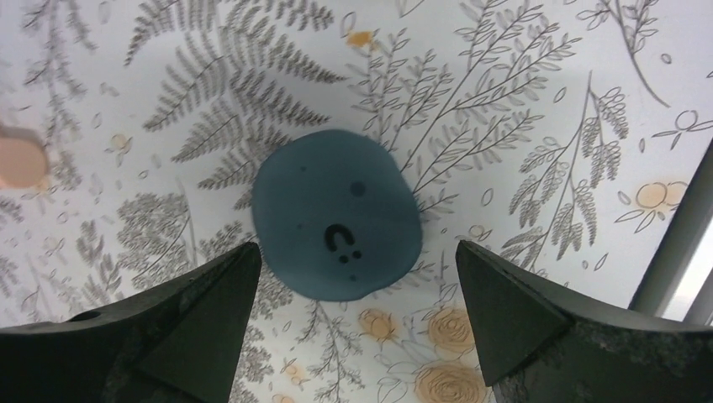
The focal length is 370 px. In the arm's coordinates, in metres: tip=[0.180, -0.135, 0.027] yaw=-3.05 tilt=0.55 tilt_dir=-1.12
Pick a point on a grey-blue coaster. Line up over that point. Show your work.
Grey-blue coaster: at (335, 209)
Spot straight below the gripper: (368, 227)
Gap right in the image ≈ -0.016 m
Gap up in the image ≈ 0.009 m
Image right, in the arm's axes = (cos(yaw), sin(yaw)) = (cos(-3.05), sin(-3.05)) = (-0.996, -0.091)
Image up, in the arm's axes = (-sin(yaw), cos(yaw)) = (0.091, -0.996)
Move = gap right × image right + gap up × image up = -0.016 × (-0.996, -0.091) + 0.009 × (0.091, -0.996) = (0.017, -0.008) m
Goal = tip + move = (0.180, -0.135) + (0.017, -0.008) = (0.197, -0.143) m
Length of the move = √(0.017² + (-0.008)²) = 0.019 m
Lined up already (within 0.02 m)? 0.019 < 0.02, so yes
